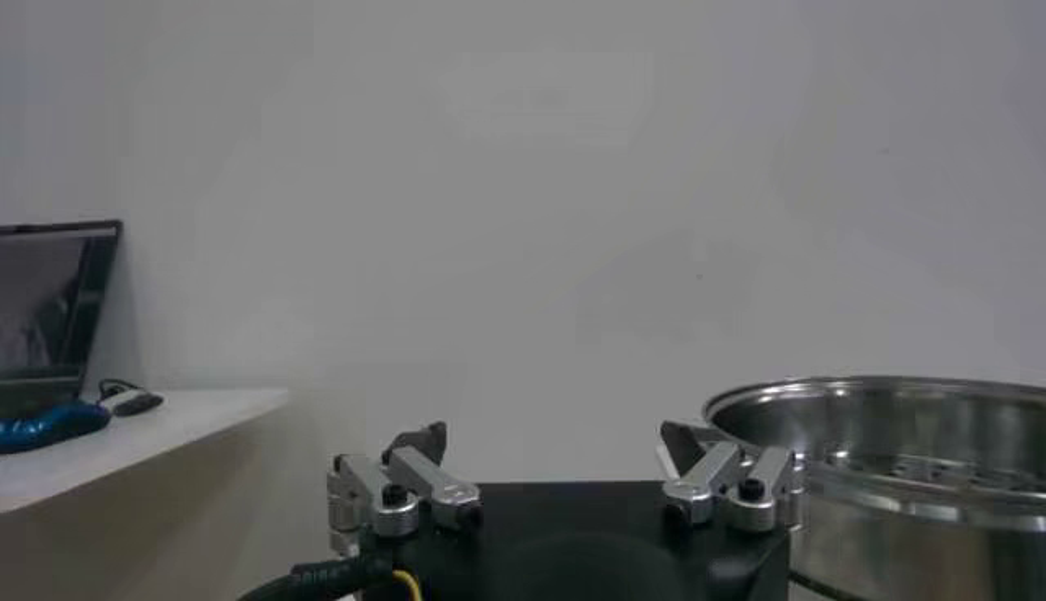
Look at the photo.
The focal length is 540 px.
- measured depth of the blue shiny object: 18 in
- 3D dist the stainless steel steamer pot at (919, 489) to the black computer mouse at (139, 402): 27 in
